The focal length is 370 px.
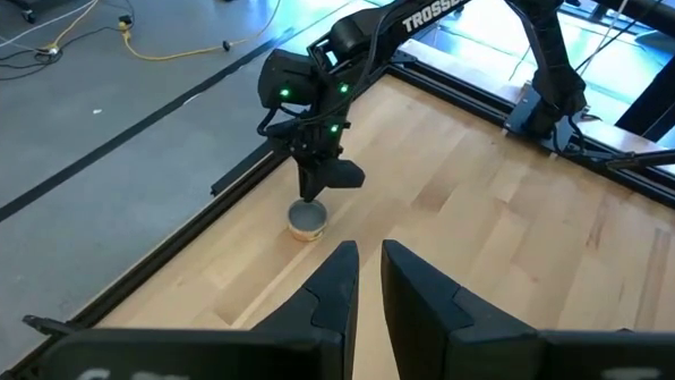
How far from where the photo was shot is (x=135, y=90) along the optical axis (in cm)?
206.5

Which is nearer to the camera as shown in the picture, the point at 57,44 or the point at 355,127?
the point at 355,127

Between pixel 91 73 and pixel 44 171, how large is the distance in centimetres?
76.2

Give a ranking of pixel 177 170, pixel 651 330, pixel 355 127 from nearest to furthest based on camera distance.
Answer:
pixel 651 330
pixel 355 127
pixel 177 170

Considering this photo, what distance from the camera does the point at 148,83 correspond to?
2.11 m

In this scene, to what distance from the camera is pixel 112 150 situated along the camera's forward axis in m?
1.79

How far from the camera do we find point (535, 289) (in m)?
0.58

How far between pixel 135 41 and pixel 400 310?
2.81 meters

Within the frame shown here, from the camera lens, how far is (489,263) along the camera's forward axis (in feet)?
1.97

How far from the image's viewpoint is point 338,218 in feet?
2.09

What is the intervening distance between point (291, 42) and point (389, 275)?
2.59m

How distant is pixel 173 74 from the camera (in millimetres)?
2171

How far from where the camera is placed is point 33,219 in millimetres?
1536

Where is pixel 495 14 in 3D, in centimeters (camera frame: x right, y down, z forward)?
(128.0, -142.2, 297.4)

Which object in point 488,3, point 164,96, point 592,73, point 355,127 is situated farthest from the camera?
point 488,3

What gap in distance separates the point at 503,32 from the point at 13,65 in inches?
129.99

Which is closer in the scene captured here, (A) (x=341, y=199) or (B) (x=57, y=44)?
(A) (x=341, y=199)

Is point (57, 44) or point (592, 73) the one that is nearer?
point (57, 44)

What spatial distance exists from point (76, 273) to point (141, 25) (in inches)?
71.87

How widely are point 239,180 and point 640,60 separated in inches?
123.87

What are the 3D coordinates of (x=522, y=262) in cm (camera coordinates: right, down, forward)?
(30.6, 12.0, 60.7)

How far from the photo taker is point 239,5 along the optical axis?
106.66 inches

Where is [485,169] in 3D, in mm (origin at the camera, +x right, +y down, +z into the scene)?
(294, -40, 732)
